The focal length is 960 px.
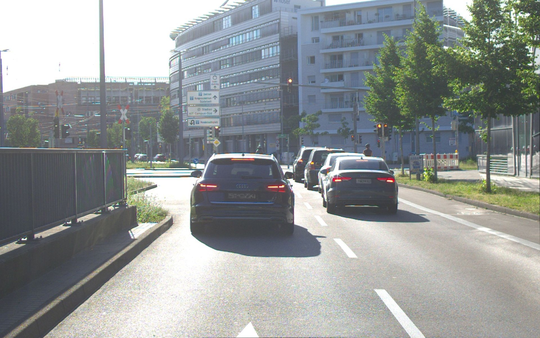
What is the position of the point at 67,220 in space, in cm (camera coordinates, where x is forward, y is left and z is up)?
(1201, 251, -68)

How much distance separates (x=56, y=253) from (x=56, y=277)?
0.31 metres

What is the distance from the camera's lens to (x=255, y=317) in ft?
29.2

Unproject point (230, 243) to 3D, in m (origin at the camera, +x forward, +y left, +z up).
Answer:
(15.65, 0.62, -1.26)

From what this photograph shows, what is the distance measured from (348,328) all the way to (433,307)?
1.52 m

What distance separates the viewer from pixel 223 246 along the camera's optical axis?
49.6 feet

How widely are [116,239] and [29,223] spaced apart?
187 inches

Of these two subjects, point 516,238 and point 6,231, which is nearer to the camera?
point 6,231

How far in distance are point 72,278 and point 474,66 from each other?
21447mm

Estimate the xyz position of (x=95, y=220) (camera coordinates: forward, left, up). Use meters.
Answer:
(14.20, 2.55, -0.80)

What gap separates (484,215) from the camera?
23.8 meters

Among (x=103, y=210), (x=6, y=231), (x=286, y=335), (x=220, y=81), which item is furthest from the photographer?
(x=220, y=81)

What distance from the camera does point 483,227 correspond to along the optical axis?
19.7 meters

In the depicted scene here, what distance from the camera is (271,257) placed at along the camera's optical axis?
13822 millimetres

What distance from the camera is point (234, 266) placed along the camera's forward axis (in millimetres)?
12622

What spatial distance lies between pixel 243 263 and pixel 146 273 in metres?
1.60

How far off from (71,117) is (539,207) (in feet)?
108

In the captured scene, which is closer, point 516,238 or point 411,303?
point 411,303

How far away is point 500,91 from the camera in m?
29.7

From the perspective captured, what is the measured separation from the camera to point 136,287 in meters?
10.6

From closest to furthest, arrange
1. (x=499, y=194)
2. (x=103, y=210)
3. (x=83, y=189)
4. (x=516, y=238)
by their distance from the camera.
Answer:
(x=83, y=189) < (x=103, y=210) < (x=516, y=238) < (x=499, y=194)

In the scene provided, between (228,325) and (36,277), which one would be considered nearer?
(228,325)

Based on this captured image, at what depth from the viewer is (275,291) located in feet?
34.8
